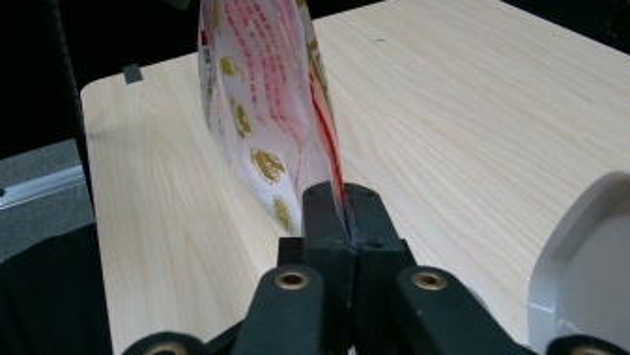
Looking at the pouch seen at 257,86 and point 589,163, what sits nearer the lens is the pouch seen at 257,86.
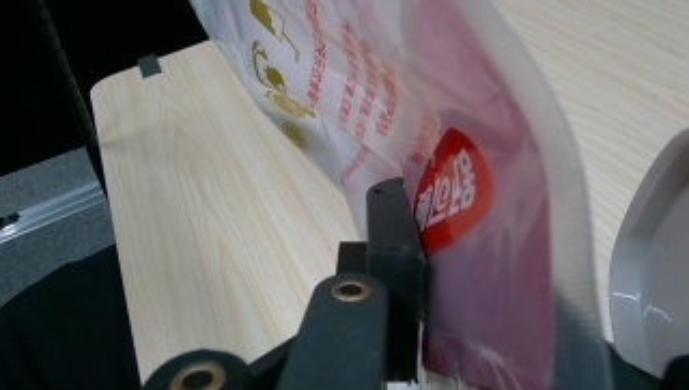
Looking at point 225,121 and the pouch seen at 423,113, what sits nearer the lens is the pouch seen at 423,113.
